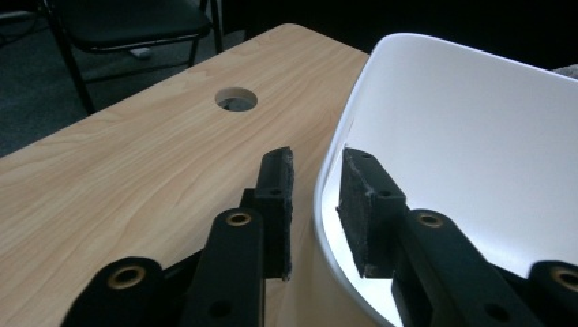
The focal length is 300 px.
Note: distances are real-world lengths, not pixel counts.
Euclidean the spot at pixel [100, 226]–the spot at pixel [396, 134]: 0.237 metres
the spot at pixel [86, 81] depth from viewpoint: 1.012 metres
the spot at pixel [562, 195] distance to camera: 0.217 metres
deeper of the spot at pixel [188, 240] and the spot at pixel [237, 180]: the spot at pixel [237, 180]
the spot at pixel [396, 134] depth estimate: 0.232 metres
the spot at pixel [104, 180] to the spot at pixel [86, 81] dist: 0.982 metres
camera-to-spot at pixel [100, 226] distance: 0.222 metres
